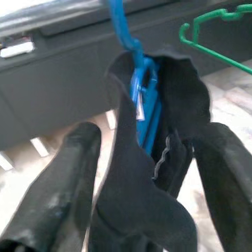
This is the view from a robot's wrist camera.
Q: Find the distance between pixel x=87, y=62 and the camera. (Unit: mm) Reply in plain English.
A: I'd estimate 639 mm.
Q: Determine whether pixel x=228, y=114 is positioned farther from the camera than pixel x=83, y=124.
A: Yes.
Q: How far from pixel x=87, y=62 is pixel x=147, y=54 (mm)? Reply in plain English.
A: Estimated: 547 mm.
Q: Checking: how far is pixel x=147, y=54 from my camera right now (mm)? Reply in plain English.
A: It's 128 mm away.
